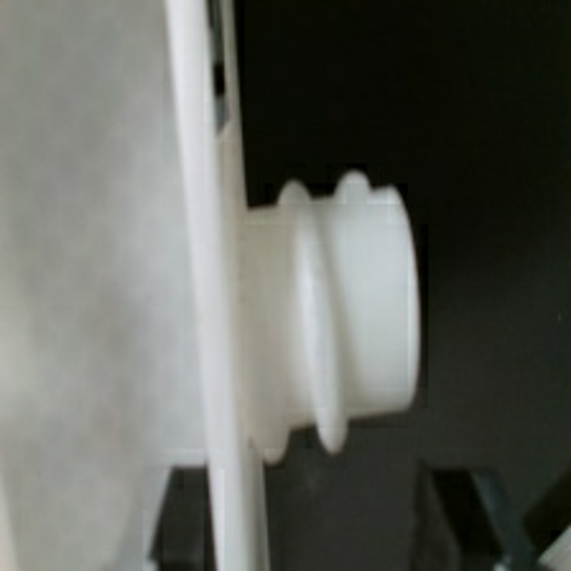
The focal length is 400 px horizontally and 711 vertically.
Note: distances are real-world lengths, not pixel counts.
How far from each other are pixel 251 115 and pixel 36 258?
5.0cm

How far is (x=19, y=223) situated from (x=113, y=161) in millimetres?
22

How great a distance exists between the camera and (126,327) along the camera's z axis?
0.300ft

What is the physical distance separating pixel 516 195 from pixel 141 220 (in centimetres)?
8.5

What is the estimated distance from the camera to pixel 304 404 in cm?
6.0

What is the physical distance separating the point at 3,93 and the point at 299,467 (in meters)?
0.08

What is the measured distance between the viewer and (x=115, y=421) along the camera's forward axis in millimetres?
95

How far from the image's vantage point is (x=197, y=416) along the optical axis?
3.78 inches

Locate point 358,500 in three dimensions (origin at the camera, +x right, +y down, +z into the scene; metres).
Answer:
(0.018, 0.032, 0.105)

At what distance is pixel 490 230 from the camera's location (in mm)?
95

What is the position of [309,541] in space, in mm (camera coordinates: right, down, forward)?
(5, 39, 106)

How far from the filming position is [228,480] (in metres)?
0.05

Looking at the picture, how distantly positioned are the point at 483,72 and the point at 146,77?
72 mm

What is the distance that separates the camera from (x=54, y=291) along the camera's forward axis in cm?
8.9

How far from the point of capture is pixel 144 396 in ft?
0.31

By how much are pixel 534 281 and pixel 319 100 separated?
58 mm

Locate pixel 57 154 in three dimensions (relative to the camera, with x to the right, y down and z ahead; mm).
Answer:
(-49, -15, 85)

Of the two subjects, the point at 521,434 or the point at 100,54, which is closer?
the point at 100,54

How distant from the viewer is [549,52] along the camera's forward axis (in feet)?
0.29
